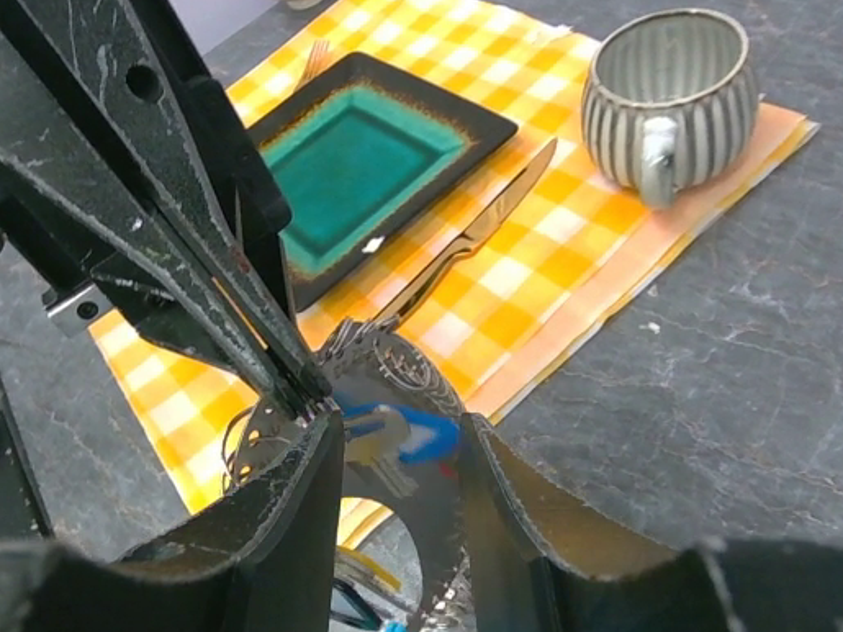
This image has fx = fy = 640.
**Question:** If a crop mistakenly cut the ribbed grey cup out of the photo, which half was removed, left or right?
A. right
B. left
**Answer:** A. right

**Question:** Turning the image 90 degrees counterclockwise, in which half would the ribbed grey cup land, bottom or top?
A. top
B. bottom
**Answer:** A. top

